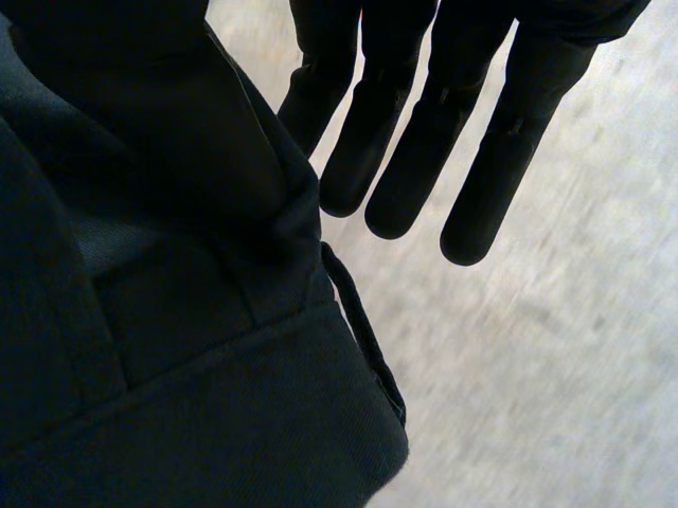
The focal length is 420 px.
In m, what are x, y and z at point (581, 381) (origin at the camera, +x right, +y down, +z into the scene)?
(0.278, 0.148, 0.468)

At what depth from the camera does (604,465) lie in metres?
0.476

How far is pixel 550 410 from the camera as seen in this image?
48.0cm

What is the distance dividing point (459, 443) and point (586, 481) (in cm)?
14.8

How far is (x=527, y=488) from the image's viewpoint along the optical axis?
49.7cm

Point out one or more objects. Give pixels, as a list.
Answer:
- shorts (159,402)

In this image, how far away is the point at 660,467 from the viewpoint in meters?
0.464

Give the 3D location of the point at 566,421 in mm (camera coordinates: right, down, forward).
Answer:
(267, 199, 479)

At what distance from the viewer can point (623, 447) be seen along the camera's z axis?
47.0cm

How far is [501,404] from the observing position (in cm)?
48.8

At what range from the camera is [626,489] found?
47.4 cm

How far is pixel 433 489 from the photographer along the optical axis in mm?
517
